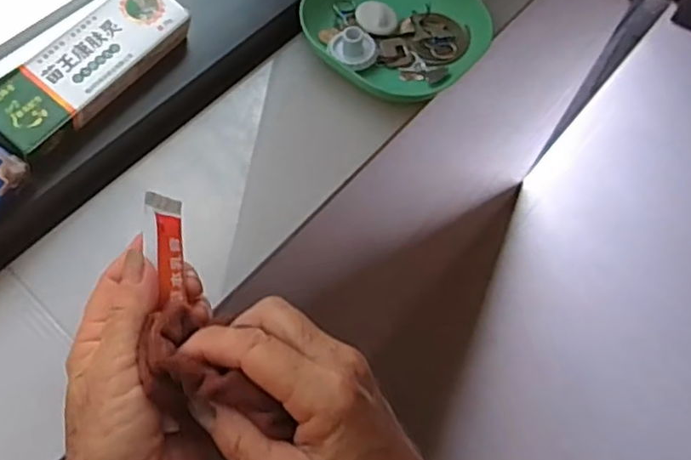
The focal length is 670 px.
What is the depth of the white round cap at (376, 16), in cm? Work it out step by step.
Edge pixels: (355, 18), (398, 18)
True size ≈ 3.2 cm
Size in pixels = 398 − 355 = 43 px
Depth = focal length × true size ÷ size in pixels = 670 × 3.2 ÷ 43 = 49.9 cm
